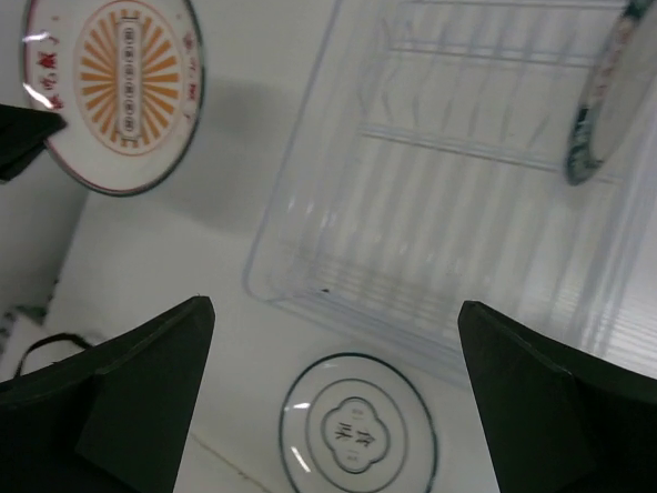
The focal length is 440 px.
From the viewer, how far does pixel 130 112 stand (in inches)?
14.22

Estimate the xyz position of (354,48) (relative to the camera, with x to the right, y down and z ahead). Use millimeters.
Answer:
(33, -252, 552)

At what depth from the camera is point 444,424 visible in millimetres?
430

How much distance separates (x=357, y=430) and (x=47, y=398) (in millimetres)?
443

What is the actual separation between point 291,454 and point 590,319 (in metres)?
0.35

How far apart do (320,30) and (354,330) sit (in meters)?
0.40

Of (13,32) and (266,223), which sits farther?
(13,32)

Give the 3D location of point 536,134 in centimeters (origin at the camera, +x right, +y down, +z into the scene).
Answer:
(21.1, -11.3, 43.4)

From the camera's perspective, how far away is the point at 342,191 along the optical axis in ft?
1.73

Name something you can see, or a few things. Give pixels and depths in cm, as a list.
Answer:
- dark-rimmed plate (616,87): 40.4 cm

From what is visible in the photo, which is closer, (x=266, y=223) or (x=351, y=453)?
(x=351, y=453)

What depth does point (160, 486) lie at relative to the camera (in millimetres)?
108

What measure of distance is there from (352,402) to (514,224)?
10.02 inches

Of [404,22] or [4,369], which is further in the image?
[4,369]

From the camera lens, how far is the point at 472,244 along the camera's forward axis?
44.6cm

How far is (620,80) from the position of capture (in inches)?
15.86

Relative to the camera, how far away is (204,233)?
616 mm

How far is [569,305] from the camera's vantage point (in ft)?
1.30
